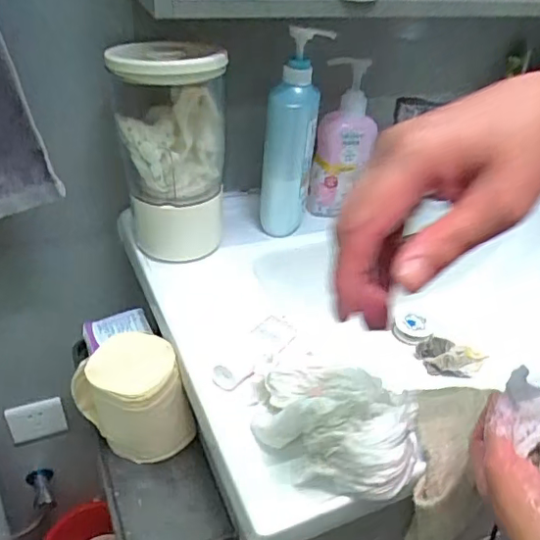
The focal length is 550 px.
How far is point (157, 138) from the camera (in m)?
0.62
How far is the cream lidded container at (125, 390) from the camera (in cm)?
62.2
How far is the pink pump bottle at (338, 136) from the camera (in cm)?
77.1
